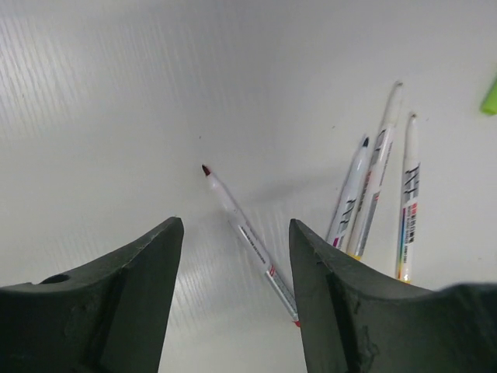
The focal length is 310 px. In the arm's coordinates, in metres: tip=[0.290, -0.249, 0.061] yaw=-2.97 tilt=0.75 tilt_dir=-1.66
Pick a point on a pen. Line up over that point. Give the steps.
Pen: pixel (237, 219)
Spot straight below the gripper: (232, 206)
Offset right in the image: about 0.003 m
Offset up in the image: about -0.009 m
Image right, in the arm's axes = (cos(yaw), sin(yaw)) = (cos(-2.97), sin(-2.97)) = (-0.985, -0.171)
Image up, in the arm's axes = (-sin(yaw), cos(yaw)) = (0.171, -0.985)
Move = offset right * image right + offset up * image up = 0.003 * (-0.985, -0.171) + (-0.009) * (0.171, -0.985) = (-0.004, 0.008) m
Goal = tip + move = (0.290, -0.249) + (-0.004, 0.008) = (0.286, -0.241) m
Distance to move = sqrt((-0.004)^2 + 0.008^2) = 0.009 m
Lined up before the move (within 0.02 m)? 0.009 < 0.02, so yes
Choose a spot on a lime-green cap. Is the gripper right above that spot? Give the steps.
Lime-green cap: pixel (487, 109)
Spot straight below the gripper: (232, 206)
Offset right in the image: about 0.190 m
Offset up in the image: about 0.067 m
Image right, in the arm's axes = (cos(yaw), sin(yaw)) = (cos(-2.97), sin(-2.97)) = (-0.985, -0.171)
Image up, in the arm's axes = (-sin(yaw), cos(yaw)) = (0.171, -0.985)
Move = offset right * image right + offset up * image up = 0.190 * (-0.985, -0.171) + 0.067 * (0.171, -0.985) = (-0.176, -0.098) m
Goal = tip + move = (0.290, -0.249) + (-0.176, -0.098) = (0.114, -0.347) m
Distance to move = sqrt((-0.176)^2 + (-0.098)^2) = 0.201 m
Lined up (within 0.02 m)? 0.201 >= 0.02, so no
